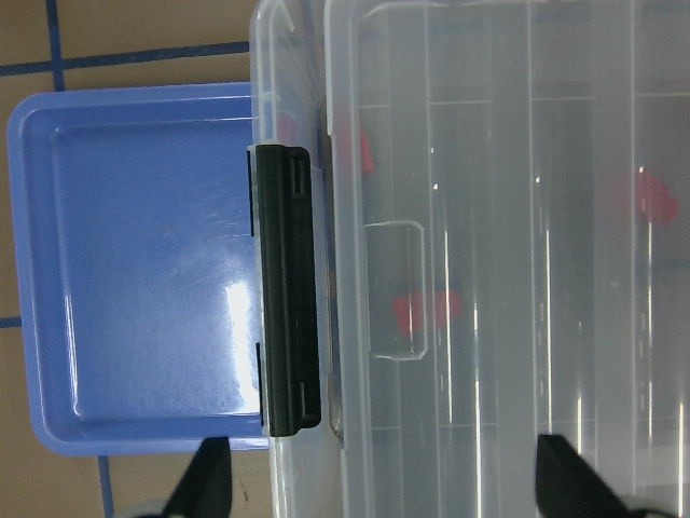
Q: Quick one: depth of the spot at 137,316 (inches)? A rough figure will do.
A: Roughly 19 inches
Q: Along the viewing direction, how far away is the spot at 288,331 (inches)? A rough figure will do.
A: Roughly 12 inches
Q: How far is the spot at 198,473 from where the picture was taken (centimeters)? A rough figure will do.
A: Roughly 12 centimeters
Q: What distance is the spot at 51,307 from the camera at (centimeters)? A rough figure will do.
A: Roughly 47 centimeters
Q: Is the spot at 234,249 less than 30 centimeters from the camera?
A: No
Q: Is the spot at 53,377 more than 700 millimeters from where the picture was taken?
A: No
